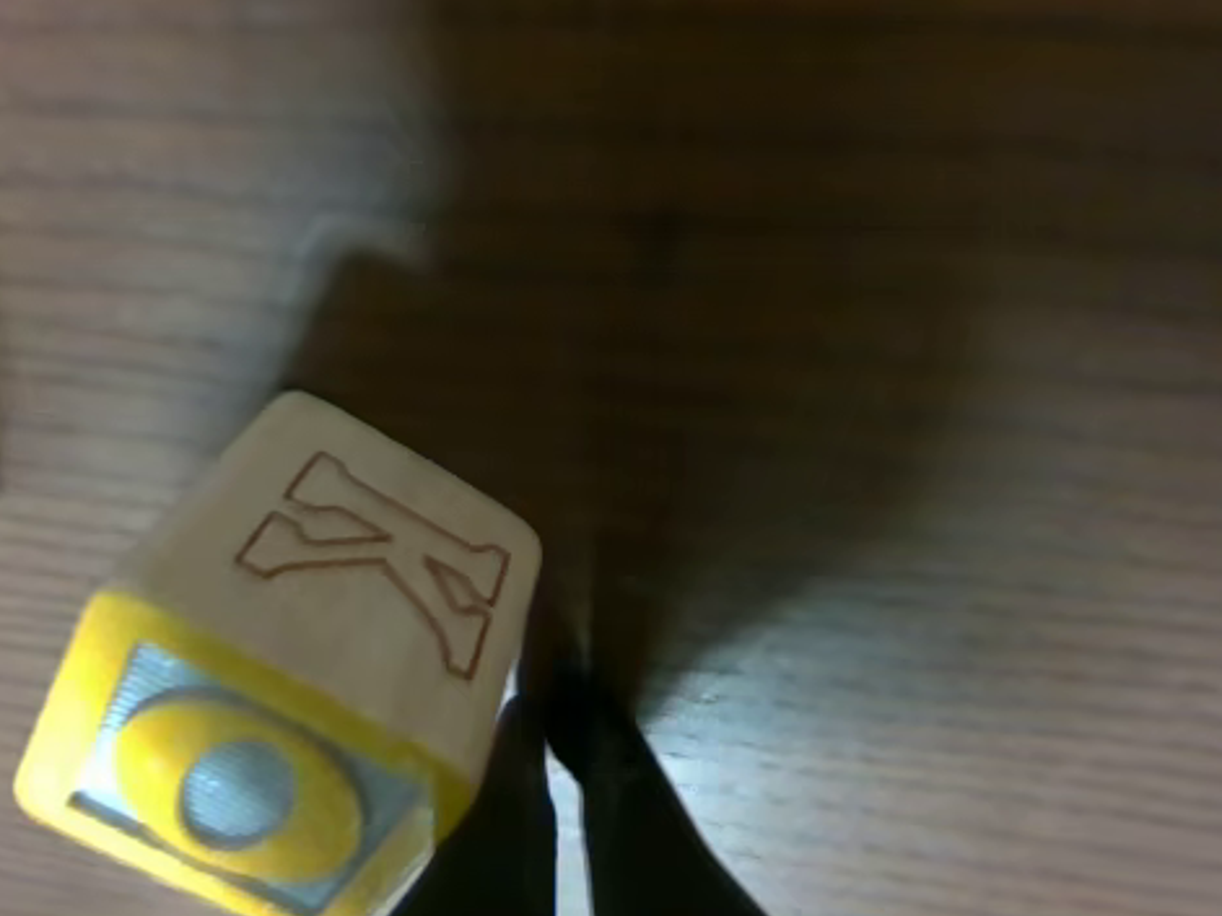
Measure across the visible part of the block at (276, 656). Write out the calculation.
Physical size ~ 3.2 cm
Endpoints: (112, 578), (487, 757)
Size in pixels = sqrt((487 - 112)**2 + (757 - 578)**2) = 416 px
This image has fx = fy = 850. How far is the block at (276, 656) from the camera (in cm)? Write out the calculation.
Depth = focal length * physical size / size in pixels = 850 * 3.2 / 416 = 6.5 cm
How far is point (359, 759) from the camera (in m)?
0.064
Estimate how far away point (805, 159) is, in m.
0.064
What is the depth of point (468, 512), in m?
0.080
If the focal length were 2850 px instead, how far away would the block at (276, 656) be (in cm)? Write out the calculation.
Depth = focal length * physical size / size in pixels = 2850 * 3.2 / 416 = 21.9 cm
